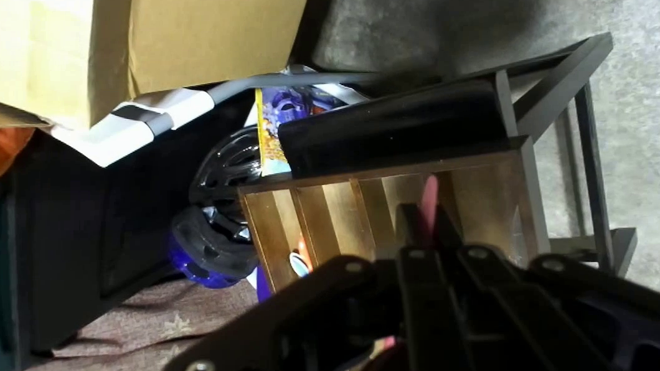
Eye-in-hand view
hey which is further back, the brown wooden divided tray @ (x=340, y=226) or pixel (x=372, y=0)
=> pixel (x=372, y=0)
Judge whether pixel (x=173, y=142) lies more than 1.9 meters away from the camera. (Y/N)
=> N.
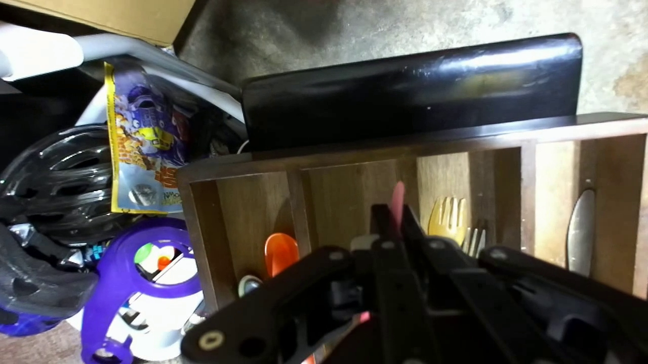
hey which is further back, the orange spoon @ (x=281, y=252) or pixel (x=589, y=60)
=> pixel (x=589, y=60)
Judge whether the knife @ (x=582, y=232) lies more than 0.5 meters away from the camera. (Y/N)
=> N.
